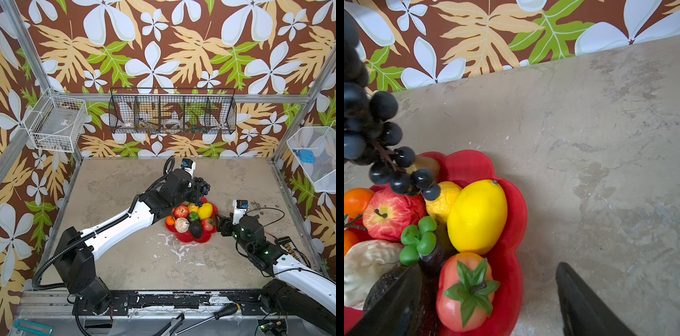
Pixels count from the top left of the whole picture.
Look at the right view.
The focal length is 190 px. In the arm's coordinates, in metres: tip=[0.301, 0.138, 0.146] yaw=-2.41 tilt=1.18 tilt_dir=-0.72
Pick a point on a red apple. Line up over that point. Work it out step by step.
Red apple: pixel (390, 215)
Going straight down, the gripper lands at: (514, 299)
Error right in the image: about -0.138 m
Error up in the image: about 0.082 m
Image right, in the arm's axes = (cos(yaw), sin(yaw)) = (cos(-2.41), sin(-2.41)) = (-0.744, -0.668)
Image up, in the arm's axes = (-sin(yaw), cos(yaw)) = (0.668, -0.744)
Move = error right * image right + error up * image up = -0.138 * (-0.744, -0.668) + 0.082 * (0.668, -0.744) = (0.157, 0.031) m
Target = tip + move = (0.301, 0.138) + (0.157, 0.031) = (0.458, 0.169) m
Length of the move = sqrt(0.157^2 + 0.031^2) = 0.160 m
Lined up before the move (within 0.02 m)? 0.160 >= 0.02, so no
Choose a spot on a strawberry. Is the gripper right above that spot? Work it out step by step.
Strawberry: pixel (465, 293)
Going straight down, the gripper lands at: (514, 299)
Error right in the image: about -0.038 m
Error up in the image: about 0.004 m
Image right, in the arm's axes = (cos(yaw), sin(yaw)) = (cos(-2.41), sin(-2.41)) = (-0.744, -0.668)
Image up, in the arm's axes = (-sin(yaw), cos(yaw)) = (0.668, -0.744)
Move = error right * image right + error up * image up = -0.038 * (-0.744, -0.668) + 0.004 * (0.668, -0.744) = (0.031, 0.022) m
Target = tip + move = (0.301, 0.138) + (0.031, 0.022) = (0.332, 0.160) m
Length of the move = sqrt(0.031^2 + 0.022^2) = 0.038 m
Lined up (within 0.02 m)? 0.038 >= 0.02, so no
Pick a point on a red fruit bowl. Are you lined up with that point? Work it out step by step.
Red fruit bowl: pixel (512, 262)
Going straight down, the gripper lands at: (514, 299)
Error right in the image: about 0.001 m
Error up in the image: about 0.028 m
Image right, in the arm's axes = (cos(yaw), sin(yaw)) = (cos(-2.41), sin(-2.41)) = (-0.744, -0.668)
Image up, in the arm's axes = (-sin(yaw), cos(yaw)) = (0.668, -0.744)
Move = error right * image right + error up * image up = 0.001 * (-0.744, -0.668) + 0.028 * (0.668, -0.744) = (0.018, -0.021) m
Target = tip + move = (0.301, 0.138) + (0.018, -0.021) = (0.319, 0.117) m
Length of the move = sqrt(0.018^2 + (-0.021)^2) = 0.028 m
Lined up (within 0.02 m)? 0.028 >= 0.02, so no
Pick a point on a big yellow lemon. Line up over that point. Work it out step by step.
Big yellow lemon: pixel (478, 215)
Going straight down, the gripper lands at: (514, 299)
Error right in the image: about -0.028 m
Error up in the image: about 0.066 m
Image right, in the arm's axes = (cos(yaw), sin(yaw)) = (cos(-2.41), sin(-2.41)) = (-0.744, -0.668)
Image up, in the arm's axes = (-sin(yaw), cos(yaw)) = (0.668, -0.744)
Move = error right * image right + error up * image up = -0.028 * (-0.744, -0.668) + 0.066 * (0.668, -0.744) = (0.065, -0.030) m
Target = tip + move = (0.301, 0.138) + (0.065, -0.030) = (0.366, 0.108) m
Length of the move = sqrt(0.065^2 + (-0.030)^2) = 0.072 m
Lined up before the move (within 0.02 m)? 0.072 >= 0.02, so no
